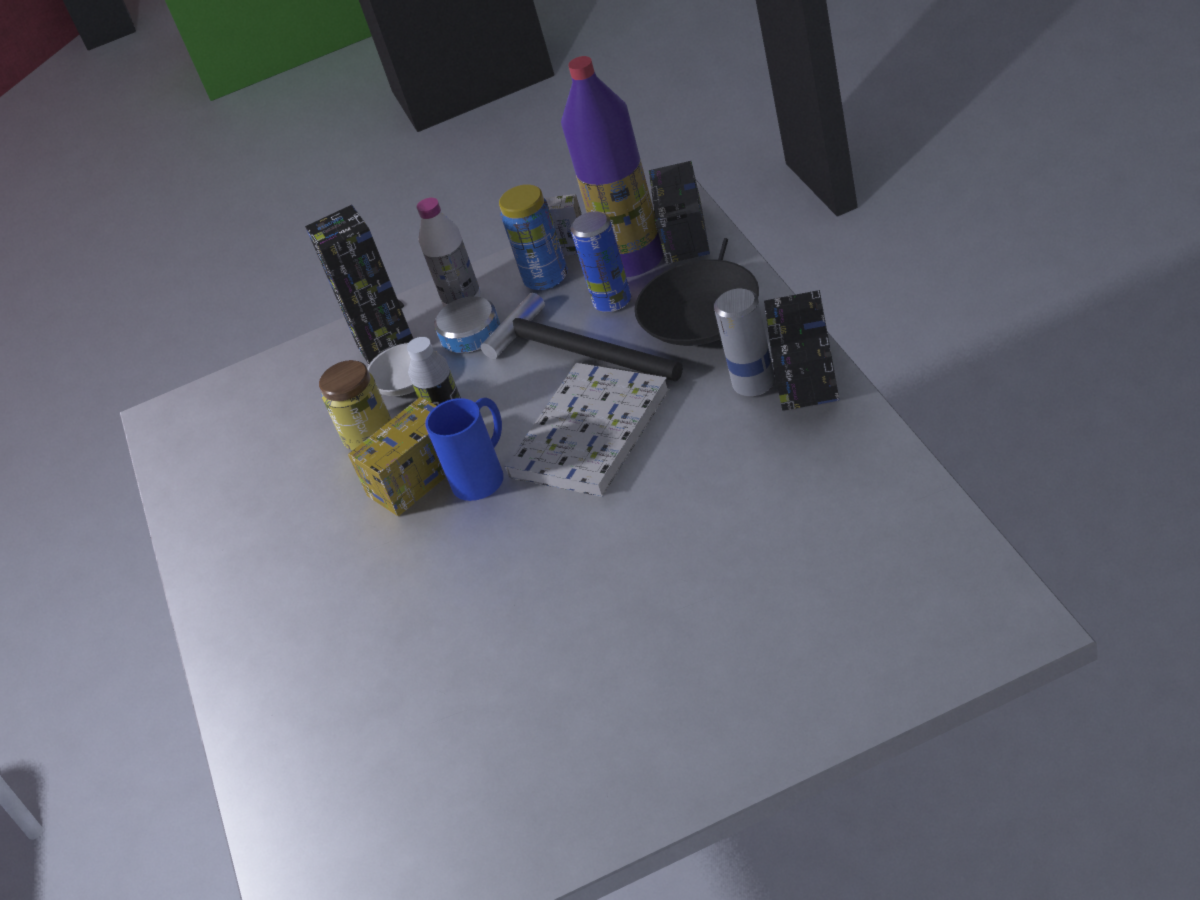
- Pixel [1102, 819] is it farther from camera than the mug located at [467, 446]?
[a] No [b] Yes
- [b]
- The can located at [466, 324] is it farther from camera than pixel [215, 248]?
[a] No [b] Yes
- [a]
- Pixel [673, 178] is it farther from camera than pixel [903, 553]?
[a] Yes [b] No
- [a]
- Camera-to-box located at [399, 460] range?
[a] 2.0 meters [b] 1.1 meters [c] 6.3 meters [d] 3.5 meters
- [a]
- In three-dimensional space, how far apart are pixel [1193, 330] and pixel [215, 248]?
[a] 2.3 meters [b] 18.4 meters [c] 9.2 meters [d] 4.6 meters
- [a]
